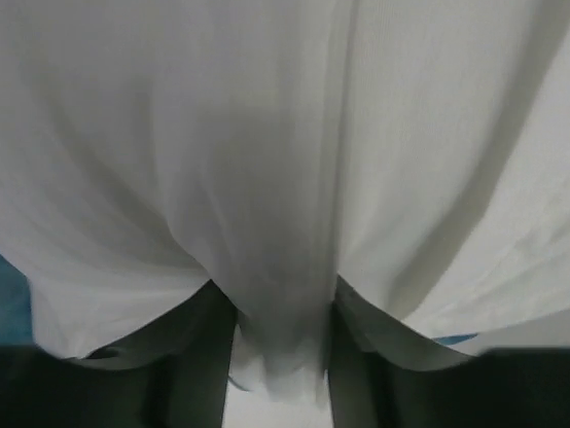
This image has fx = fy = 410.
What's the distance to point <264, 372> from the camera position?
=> about 5.2 inches
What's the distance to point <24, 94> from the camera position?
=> about 5.6 inches
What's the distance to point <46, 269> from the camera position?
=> about 6.7 inches
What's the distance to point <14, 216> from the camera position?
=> about 6.2 inches
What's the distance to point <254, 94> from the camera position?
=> about 5.1 inches
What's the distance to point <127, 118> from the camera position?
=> about 5.6 inches
